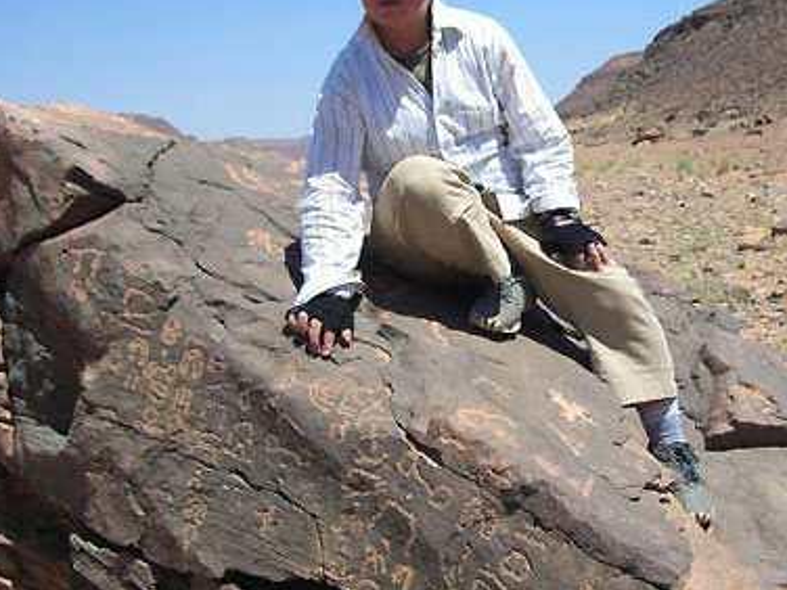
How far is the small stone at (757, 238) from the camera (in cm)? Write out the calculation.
Edges: (738, 239), (772, 238)
True span ≈ 36.2 cm
Span in pixels = sqrt((772 - 738)^2 + (239 - 238)^2) = 34 px
Focal length ≈ 1080 px
Depth = focal length * true span / span in pixels = 1080 * 36.2 / 34 = 1149.9 cm
